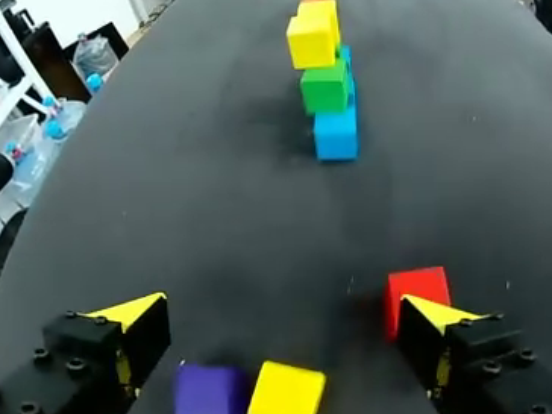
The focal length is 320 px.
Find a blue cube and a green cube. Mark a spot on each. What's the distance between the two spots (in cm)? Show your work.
Blue cube: pixel (335, 129), depth ≈ 22.0 cm
Green cube: pixel (322, 84), depth ≈ 21.2 cm
Offset in the image plane ≈ 3.2 cm
Depth offset = 22.0 - 21.2 = 0.8 cm
Distance = √(offset in the image plane² + depth offset²) = √(3.2² + 0.8²) = 3.3 cm
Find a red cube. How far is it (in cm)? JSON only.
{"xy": [420, 282], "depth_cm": 14.8}
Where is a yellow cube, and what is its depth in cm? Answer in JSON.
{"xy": [285, 402], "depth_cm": 12.5}
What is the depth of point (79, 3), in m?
1.85
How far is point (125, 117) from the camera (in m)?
0.34
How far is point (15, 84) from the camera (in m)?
1.09
